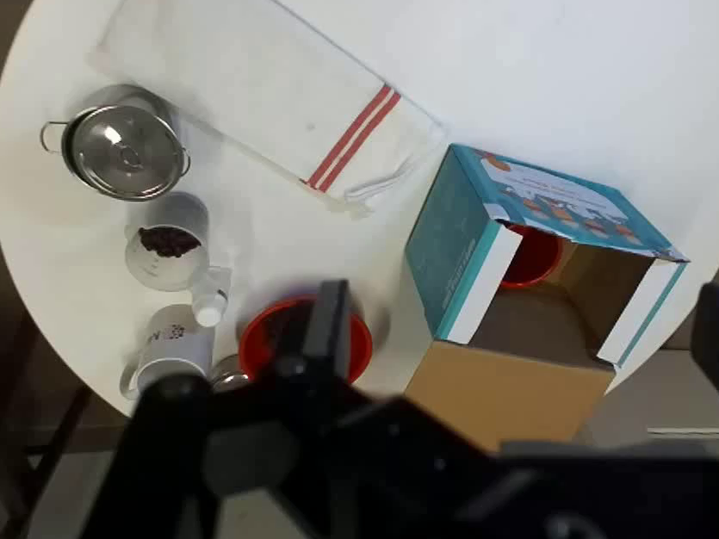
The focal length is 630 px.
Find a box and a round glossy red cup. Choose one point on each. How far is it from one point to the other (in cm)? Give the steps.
Box: at (531, 346), depth ≈ 71.8 cm
Round glossy red cup: at (256, 344), depth ≈ 78.7 cm
Difference across the image ≈ 32.9 cm
Depth difference = 78.7 − 71.8 = 6.9 cm
Straight-line distance = √(difference across the image² + depth difference²) = √(32.9² + 6.9²) = 33.6 cm
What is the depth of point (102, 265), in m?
0.749
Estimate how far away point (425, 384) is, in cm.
69.5
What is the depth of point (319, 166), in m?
0.710
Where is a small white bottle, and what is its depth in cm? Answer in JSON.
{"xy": [210, 286], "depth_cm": 73.6}
